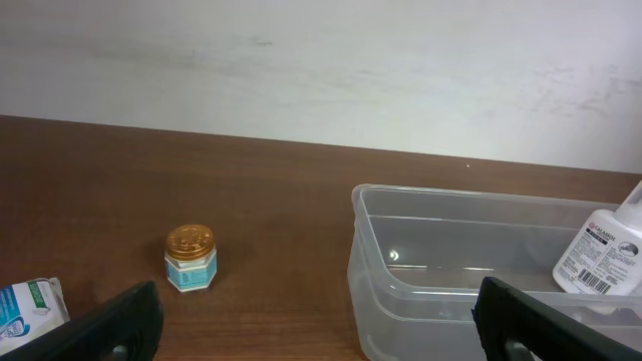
Align with the container at (439,239): left or right? right
To grab the white bottle, do I steer left or right? right
How far must the end effector move forward until its tips are level with the white bottle (m)? Number only. 0.190
What's the forward offset of the jar from the fingertips along the tool axis (m)? Number only. 0.151
How far forward until the jaws are level with the container at (439,239) (m)? Number only. 0.217
Please say whether the jar lies to the right of the robot's hand. no
